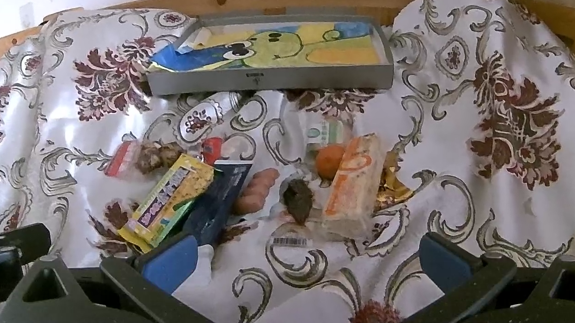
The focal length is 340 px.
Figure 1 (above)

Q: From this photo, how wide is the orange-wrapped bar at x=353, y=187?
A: 4.0 cm.
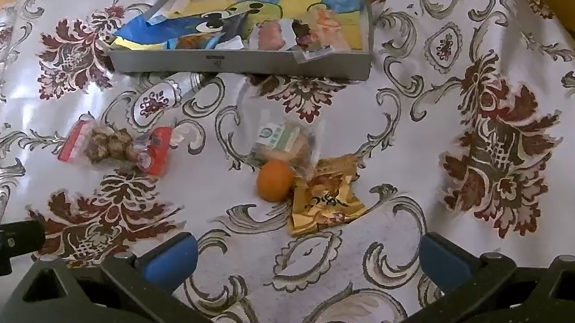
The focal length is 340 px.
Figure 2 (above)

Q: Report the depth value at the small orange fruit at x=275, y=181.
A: 29.9 cm.
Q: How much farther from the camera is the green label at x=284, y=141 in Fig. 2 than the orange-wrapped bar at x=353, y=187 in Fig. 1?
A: 5.1 cm.
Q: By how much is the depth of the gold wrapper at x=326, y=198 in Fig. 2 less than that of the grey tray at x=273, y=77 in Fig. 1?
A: 15.4 cm.
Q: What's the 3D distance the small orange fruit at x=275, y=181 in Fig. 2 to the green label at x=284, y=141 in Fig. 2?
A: 5.2 cm.
